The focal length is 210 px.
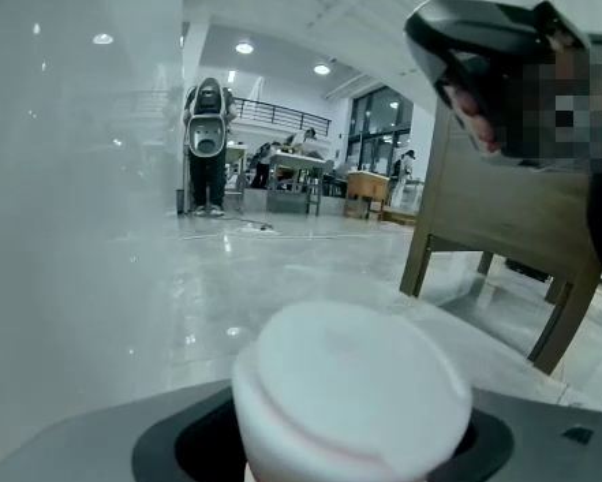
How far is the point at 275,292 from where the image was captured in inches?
20.79

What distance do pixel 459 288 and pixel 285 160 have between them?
8.457 ft

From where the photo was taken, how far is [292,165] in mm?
2855

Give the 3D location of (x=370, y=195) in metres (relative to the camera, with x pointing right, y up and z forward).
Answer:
(1.120, 0.761, 3.260)

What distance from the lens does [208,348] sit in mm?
307

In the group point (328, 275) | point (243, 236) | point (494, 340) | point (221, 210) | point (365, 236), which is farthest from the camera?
point (221, 210)

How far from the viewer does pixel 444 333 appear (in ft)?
1.161

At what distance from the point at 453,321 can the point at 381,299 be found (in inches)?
7.91

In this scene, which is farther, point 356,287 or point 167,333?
point 356,287

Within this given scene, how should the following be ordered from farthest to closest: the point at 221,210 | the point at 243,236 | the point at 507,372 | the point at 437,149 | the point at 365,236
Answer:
the point at 221,210
the point at 365,236
the point at 243,236
the point at 437,149
the point at 507,372

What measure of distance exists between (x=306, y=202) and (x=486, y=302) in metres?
2.994

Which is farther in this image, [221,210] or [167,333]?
[221,210]

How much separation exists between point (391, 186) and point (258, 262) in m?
4.858

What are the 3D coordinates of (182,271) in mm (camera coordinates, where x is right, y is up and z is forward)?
(-387, -88, 631)

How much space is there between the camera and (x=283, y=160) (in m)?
2.738

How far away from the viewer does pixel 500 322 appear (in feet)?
1.280

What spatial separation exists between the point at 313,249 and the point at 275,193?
2175 mm

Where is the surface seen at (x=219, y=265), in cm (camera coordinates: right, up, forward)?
(-28.8, -8.1, 70.7)

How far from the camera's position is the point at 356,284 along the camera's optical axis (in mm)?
621

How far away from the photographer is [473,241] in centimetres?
40.1

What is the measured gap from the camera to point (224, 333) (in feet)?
1.148

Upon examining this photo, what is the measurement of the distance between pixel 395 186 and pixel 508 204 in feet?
15.972

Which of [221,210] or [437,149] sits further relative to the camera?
[221,210]
